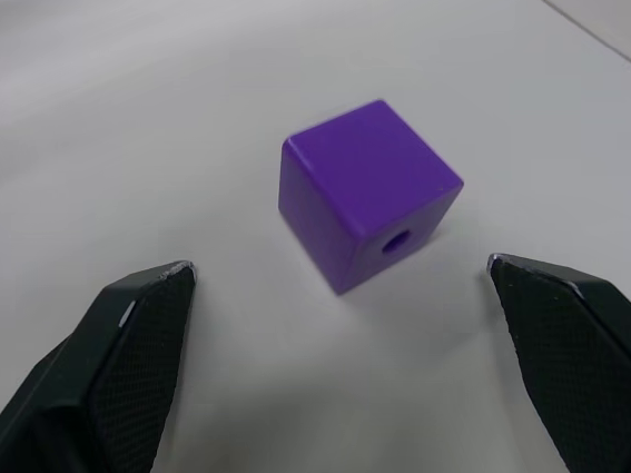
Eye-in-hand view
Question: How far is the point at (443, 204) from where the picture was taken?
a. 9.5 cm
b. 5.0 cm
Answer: a

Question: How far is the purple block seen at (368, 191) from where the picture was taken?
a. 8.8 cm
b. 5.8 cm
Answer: a

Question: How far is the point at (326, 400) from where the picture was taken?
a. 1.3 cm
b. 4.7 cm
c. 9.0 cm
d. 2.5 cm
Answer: c

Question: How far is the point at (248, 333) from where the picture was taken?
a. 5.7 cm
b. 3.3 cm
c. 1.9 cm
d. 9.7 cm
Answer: d

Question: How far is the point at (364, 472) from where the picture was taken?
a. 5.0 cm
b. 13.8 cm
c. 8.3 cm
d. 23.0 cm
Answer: c

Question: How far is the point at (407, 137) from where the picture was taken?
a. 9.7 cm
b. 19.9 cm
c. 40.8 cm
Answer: a

